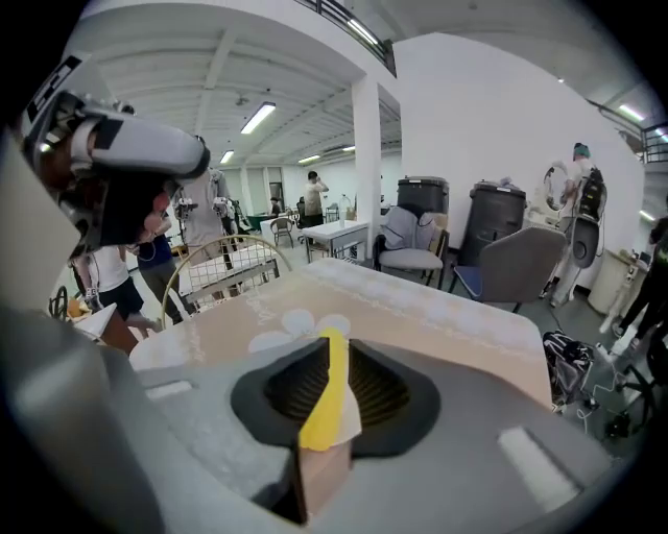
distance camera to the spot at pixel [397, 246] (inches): 48.4
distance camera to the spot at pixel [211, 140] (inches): 94.8
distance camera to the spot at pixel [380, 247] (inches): 43.6
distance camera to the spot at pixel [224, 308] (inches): 12.4
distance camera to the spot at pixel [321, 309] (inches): 12.4
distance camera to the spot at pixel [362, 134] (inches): 59.4
